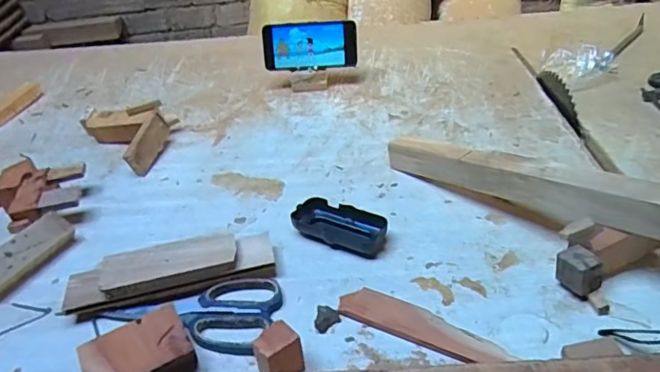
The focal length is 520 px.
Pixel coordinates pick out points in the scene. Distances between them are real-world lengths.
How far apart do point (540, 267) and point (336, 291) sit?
0.699ft

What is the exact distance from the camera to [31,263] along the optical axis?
591mm

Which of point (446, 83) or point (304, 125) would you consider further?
point (446, 83)

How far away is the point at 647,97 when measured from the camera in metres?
0.821

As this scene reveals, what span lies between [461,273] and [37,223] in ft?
1.601

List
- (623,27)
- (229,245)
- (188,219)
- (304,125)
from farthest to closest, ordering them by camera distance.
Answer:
1. (623,27)
2. (304,125)
3. (188,219)
4. (229,245)

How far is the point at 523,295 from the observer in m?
0.515

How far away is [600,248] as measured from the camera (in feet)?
1.615

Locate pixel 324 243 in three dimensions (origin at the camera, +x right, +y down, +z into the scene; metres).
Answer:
(-0.006, 0.066, 0.593)

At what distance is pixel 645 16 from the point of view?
1059 millimetres

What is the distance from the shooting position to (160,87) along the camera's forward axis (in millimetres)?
1010

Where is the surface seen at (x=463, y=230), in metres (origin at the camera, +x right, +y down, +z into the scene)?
(0.154, 0.052, 0.602)

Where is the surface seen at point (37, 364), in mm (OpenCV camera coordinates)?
(-280, 171, 498)

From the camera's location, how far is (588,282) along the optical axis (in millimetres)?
489

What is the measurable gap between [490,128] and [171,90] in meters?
0.588

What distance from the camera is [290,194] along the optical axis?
688 millimetres

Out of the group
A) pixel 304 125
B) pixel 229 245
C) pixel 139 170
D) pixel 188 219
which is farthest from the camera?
pixel 304 125

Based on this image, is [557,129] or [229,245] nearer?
[229,245]

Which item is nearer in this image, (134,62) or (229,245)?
(229,245)

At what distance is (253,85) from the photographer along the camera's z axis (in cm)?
98.5

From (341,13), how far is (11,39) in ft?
4.061

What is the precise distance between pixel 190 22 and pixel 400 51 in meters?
1.344

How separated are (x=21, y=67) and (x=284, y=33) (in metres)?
0.652
